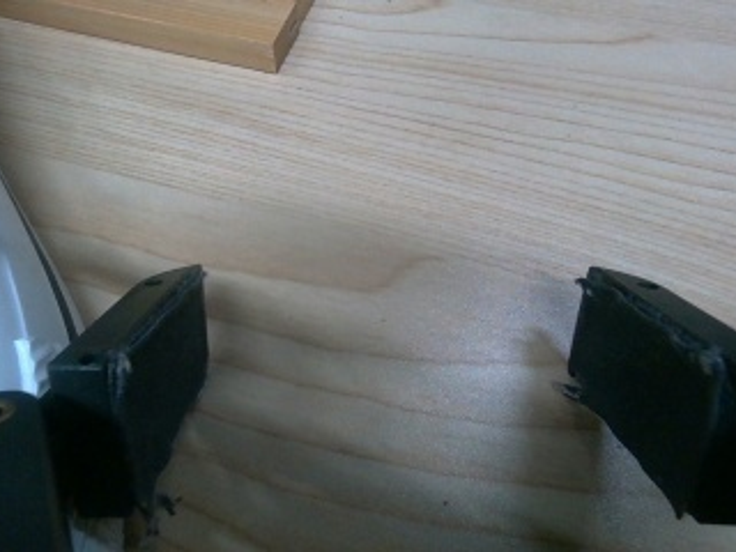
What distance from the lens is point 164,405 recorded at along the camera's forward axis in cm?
7.2

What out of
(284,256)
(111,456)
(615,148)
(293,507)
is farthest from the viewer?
(615,148)

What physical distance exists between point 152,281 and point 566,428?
0.082 metres

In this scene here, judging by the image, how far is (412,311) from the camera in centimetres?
11.1

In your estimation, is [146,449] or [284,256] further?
[284,256]

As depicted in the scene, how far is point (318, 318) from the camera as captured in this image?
0.109 metres

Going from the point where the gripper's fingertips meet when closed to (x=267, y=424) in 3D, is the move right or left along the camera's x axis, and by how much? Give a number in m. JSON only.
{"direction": "left", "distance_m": 0.022}

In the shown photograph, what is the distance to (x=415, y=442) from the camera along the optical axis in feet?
0.319

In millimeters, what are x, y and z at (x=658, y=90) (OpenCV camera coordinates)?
(84, -54, 148)

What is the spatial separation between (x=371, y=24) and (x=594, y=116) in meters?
0.073

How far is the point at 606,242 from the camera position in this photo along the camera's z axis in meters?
0.122

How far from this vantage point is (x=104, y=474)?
0.202 feet

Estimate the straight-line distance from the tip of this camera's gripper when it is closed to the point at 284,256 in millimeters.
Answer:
25

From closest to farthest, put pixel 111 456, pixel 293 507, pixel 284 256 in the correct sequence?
pixel 111 456 < pixel 293 507 < pixel 284 256

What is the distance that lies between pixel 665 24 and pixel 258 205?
14.2 centimetres

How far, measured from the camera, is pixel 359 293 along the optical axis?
11.2 centimetres

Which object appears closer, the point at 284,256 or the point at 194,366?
the point at 194,366

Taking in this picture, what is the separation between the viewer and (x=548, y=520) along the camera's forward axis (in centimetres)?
9.1

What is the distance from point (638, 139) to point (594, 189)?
0.024m

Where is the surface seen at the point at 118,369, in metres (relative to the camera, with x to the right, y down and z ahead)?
(-0.031, 0.011, 0.060)

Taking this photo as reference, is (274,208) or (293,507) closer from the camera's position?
(293,507)

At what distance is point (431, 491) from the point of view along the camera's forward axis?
9.3cm

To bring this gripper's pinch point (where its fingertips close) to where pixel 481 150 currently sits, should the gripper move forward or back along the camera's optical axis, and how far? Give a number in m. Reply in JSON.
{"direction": "forward", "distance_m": 0.022}

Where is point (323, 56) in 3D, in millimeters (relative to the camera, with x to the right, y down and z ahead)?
(-14, -66, 150)

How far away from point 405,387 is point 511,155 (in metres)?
0.070

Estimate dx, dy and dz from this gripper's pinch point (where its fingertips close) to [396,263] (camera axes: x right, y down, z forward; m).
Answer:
(0.004, -0.009, 0.004)

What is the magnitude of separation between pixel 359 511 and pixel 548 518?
0.034 m
